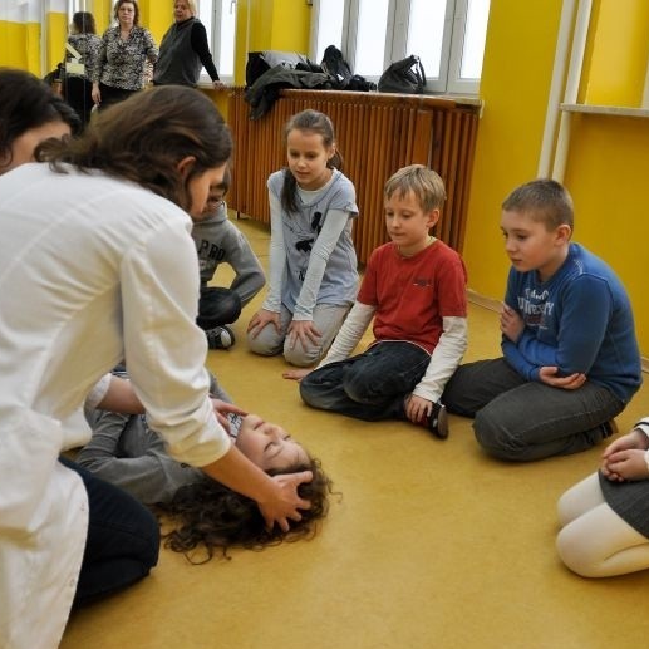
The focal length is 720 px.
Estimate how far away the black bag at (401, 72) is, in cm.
405.1
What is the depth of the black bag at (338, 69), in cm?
478.5
